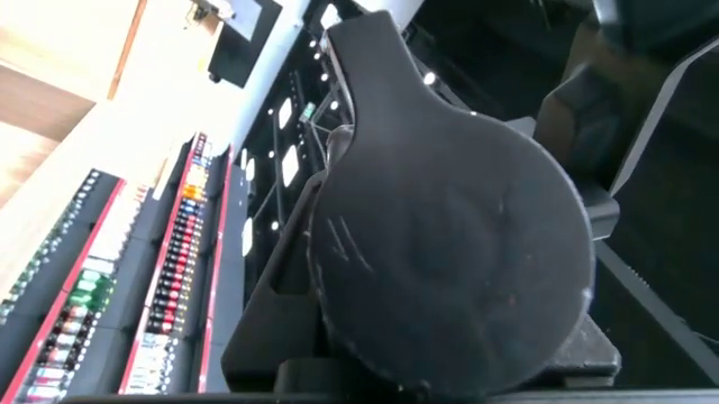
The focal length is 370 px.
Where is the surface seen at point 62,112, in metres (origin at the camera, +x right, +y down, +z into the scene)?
(-0.692, -0.206, 0.856)

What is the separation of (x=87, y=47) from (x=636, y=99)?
1020mm

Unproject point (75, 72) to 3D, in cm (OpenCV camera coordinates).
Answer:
(-64.5, -29.5, 83.5)

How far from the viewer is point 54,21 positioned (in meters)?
0.77

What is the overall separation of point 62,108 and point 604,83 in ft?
3.51

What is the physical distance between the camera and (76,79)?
843 mm

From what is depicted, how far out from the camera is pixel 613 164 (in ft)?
0.66

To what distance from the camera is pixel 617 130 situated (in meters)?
0.20

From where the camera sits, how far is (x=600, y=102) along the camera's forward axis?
7.70 inches

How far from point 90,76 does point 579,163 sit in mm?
1021

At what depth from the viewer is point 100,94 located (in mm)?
876

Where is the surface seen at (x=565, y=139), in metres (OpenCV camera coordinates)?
(0.118, -0.034, 0.205)

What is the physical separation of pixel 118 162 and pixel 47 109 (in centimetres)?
19.1

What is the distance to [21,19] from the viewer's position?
758mm

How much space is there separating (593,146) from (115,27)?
0.97 metres

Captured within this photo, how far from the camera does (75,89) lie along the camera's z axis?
2.800 feet

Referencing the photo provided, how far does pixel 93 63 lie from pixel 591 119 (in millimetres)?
1010

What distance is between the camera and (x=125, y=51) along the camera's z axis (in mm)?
822
